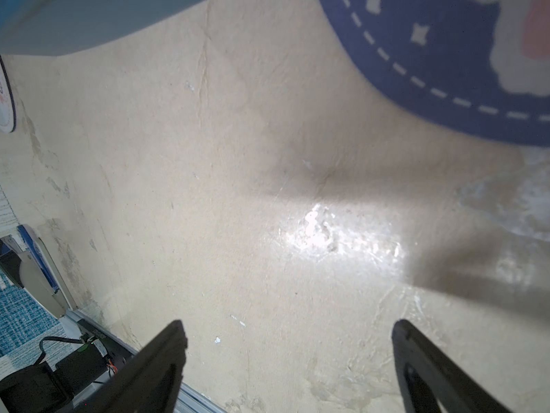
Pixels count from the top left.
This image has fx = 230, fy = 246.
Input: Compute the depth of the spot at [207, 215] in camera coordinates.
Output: About 177 mm
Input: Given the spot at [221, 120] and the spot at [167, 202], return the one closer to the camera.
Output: The spot at [221, 120]
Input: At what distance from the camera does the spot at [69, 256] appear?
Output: About 418 mm
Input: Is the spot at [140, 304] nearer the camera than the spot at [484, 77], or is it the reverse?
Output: The spot at [484, 77]
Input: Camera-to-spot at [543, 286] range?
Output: About 82 mm
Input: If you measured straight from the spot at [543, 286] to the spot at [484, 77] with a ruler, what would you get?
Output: About 76 mm
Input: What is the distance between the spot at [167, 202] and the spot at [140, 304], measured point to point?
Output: About 182 mm
